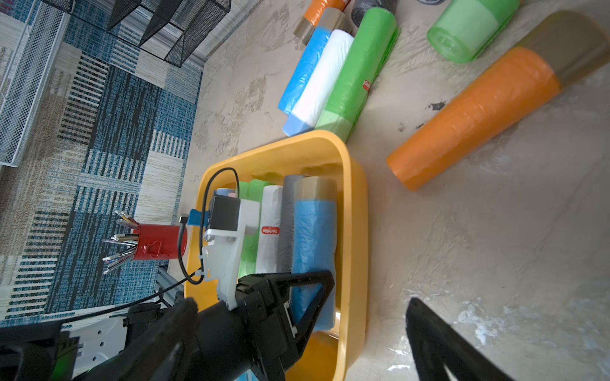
### my fingertips and the orange roll at (472, 112): how far apart? Give it in millimetres. A rough figure will do.
About 186 millimeters

### How far the fingers are from the grey roll at (286, 223)? Give it in millimetres. A rough figure will do.
About 190 millimeters

### Looking at the image, how far left or right of the fingertips is the blue roll at (313, 237)? Give it in millimetres. A rough figure will do.
12 millimeters right

### From the wrist camera view, how far is the white roll at (271, 210) from the fingertips? Give it in millimetres. A rough figure will do.
About 211 millimeters

### I need to line up with the storage box at (354, 210). How far sideways? Give it in millimetres. A rough figure will do.
50 millimeters right

### If I'm looking through this camera, how far away is the storage box at (354, 210)? Give it in millimetres. A rough figure will do.
About 205 millimeters

### Approach-axis distance from fingertips to the blue roll at (313, 237), please. Give it in millimetres. A rough figure will do.
About 126 millimeters

